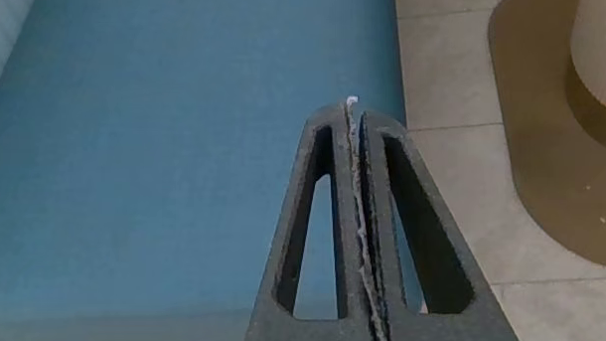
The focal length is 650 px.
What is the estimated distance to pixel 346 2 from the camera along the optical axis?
827 mm

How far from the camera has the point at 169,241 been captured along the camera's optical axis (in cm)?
66.9

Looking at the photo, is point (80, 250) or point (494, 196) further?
point (494, 196)

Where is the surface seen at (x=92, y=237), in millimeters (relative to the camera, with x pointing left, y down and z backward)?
(225, 71, -688)

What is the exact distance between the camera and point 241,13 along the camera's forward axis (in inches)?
33.54

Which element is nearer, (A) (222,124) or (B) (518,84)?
(A) (222,124)

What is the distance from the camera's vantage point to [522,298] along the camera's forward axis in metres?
1.02

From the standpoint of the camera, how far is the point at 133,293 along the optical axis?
65.0 centimetres

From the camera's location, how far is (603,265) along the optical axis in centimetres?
103.0

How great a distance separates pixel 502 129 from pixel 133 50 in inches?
27.17

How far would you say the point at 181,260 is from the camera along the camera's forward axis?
2.148 ft

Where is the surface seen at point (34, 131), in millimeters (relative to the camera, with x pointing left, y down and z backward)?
(334, -48, -792)

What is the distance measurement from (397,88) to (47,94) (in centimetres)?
44.6

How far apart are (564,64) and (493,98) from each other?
160 mm

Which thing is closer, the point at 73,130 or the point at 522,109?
the point at 73,130

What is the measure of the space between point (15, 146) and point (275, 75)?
33.0cm

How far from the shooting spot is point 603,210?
3.539 ft

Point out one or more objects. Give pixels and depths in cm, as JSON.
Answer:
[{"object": "blue bench seat", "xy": [171, 84], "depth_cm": 79.7}]
